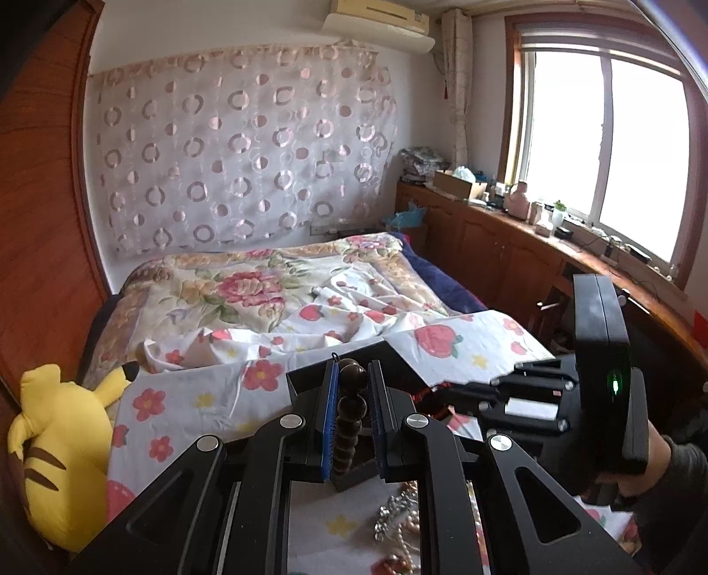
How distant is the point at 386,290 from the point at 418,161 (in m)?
1.443

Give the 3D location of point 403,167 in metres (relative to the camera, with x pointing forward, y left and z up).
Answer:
(2.060, -0.416, 1.114)

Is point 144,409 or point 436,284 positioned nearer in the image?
point 144,409

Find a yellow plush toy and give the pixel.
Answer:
[58, 461]

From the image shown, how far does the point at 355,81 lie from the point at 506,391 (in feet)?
7.047

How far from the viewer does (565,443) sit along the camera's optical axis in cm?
10.6

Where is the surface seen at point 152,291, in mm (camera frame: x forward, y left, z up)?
(861, 793, 37)

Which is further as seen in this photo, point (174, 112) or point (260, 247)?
point (260, 247)

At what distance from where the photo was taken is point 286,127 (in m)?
1.554

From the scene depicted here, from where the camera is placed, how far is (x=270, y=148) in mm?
1603

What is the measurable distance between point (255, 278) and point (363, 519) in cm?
101.6

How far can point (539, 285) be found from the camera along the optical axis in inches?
46.02

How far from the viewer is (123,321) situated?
2.272 ft

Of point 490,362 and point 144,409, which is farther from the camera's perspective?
point 490,362

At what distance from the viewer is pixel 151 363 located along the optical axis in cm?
55.0

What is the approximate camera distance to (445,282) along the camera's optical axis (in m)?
1.130

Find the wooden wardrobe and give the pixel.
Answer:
(40, 231)

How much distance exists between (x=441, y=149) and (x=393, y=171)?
0.480 m

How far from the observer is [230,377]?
1.062 ft
